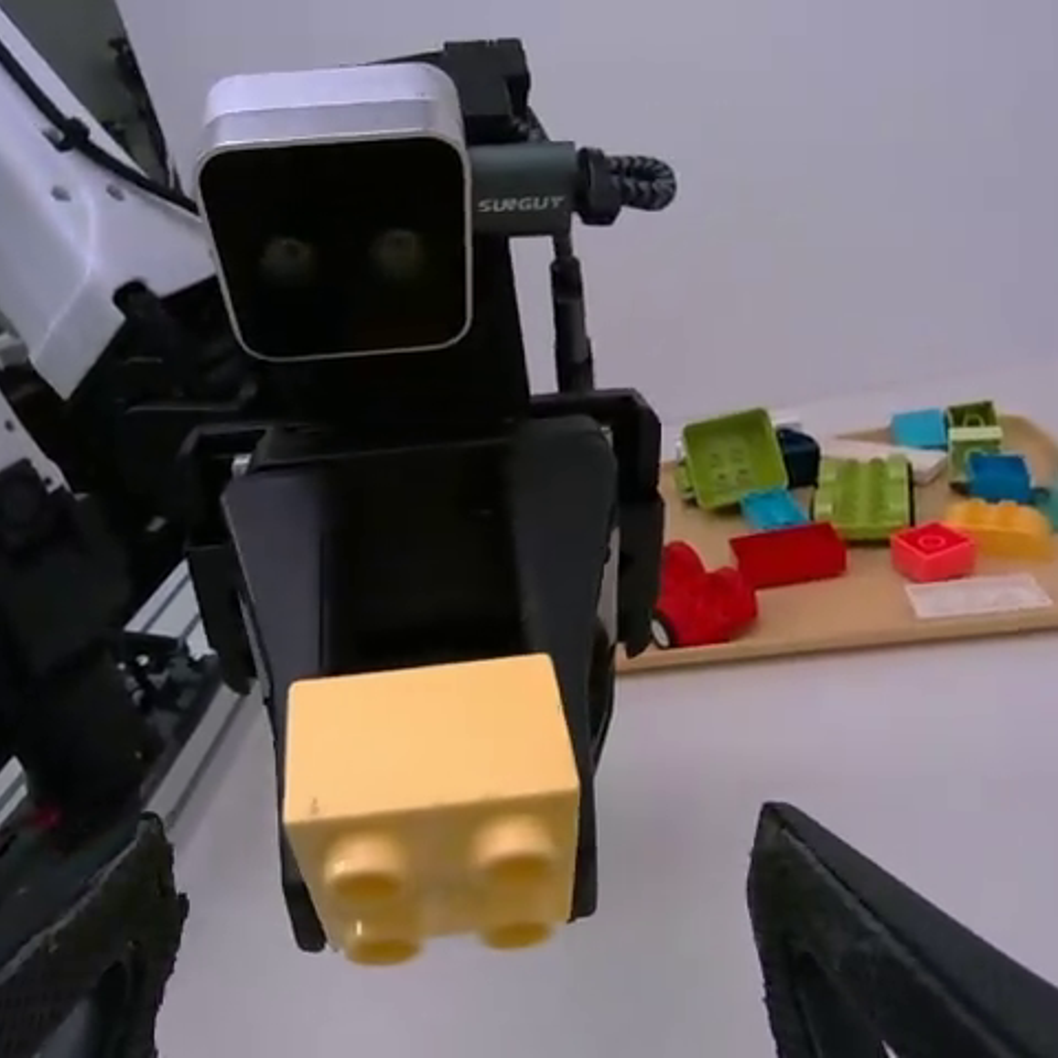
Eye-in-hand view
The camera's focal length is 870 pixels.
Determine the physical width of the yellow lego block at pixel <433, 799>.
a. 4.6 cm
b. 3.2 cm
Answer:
b. 3.2 cm
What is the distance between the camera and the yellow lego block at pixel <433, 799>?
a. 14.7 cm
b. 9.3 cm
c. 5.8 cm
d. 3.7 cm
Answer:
b. 9.3 cm
